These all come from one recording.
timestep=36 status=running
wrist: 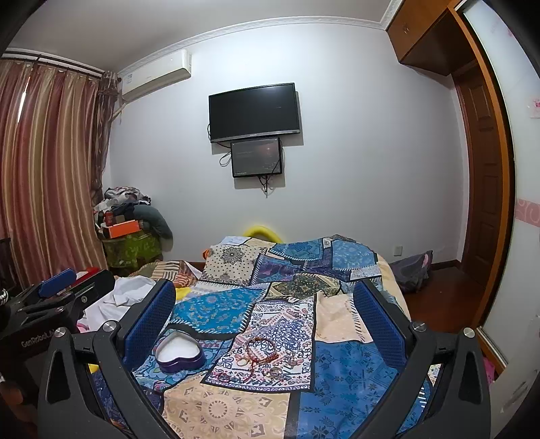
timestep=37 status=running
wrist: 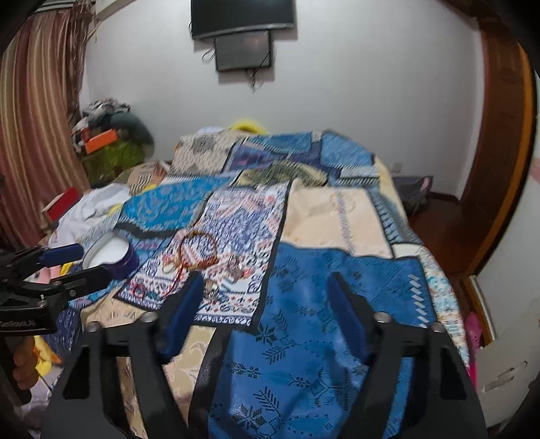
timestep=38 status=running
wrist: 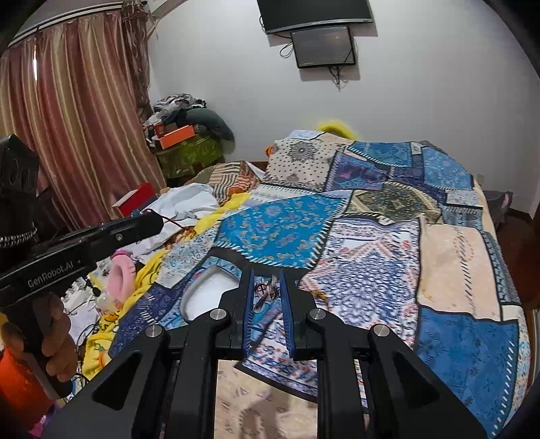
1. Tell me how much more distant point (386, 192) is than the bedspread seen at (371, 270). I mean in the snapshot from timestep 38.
Point (386, 192) is farther by 0.7 ft.
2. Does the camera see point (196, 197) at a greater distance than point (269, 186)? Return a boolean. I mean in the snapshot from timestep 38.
True
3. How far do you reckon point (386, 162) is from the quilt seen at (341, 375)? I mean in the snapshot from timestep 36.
The distance is about 5.5 ft.
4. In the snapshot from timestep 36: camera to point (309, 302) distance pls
Somewhere near 1.6 ft.
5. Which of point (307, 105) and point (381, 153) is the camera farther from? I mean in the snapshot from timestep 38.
I'd go with point (307, 105).
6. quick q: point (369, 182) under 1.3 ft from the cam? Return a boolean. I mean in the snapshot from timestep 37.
False
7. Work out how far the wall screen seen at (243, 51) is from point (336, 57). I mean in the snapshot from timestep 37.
Around 2.1 ft, point to point.
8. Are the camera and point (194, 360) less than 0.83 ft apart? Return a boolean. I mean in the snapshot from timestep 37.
True
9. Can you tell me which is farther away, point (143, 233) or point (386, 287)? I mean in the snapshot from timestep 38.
Point (386, 287).
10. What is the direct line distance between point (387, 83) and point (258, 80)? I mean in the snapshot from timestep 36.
Around 3.8 ft, point to point.
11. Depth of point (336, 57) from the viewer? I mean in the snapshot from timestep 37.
It's roughly 3.4 ft from the lens.
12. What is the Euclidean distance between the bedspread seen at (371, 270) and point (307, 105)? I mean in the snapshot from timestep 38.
My estimate is 4.7 ft.
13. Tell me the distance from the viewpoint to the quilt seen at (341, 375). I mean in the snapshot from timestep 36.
I'd estimate 0.8 ft.
